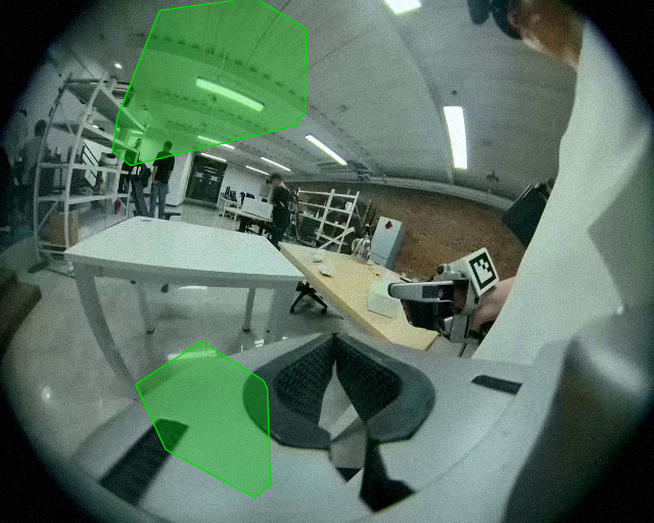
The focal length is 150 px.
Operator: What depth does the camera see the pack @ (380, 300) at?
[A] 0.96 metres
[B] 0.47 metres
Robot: [B] 0.47 metres
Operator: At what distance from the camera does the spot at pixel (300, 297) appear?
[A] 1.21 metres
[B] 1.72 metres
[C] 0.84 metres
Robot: [B] 1.72 metres
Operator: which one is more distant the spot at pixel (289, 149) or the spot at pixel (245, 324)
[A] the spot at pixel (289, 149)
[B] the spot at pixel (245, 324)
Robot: [A] the spot at pixel (289, 149)
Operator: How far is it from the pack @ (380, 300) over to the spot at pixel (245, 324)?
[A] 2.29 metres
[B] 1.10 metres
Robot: [B] 1.10 metres
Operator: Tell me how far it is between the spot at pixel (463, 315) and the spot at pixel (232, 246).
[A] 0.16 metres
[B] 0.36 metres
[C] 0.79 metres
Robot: [C] 0.79 metres
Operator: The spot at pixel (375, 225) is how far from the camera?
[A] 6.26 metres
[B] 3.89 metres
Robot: [B] 3.89 metres
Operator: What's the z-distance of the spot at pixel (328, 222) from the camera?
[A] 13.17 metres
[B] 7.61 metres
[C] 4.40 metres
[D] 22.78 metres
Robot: [C] 4.40 metres
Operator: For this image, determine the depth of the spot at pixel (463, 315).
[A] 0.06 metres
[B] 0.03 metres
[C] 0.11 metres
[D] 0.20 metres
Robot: [D] 0.20 metres
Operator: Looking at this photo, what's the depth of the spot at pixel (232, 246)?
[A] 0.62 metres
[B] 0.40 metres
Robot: [A] 0.62 metres
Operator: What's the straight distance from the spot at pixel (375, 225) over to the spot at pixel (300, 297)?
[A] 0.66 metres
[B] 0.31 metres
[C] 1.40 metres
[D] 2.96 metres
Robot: [D] 2.96 metres
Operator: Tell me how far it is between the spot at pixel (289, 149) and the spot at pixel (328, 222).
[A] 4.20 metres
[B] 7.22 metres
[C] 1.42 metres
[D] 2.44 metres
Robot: [D] 2.44 metres
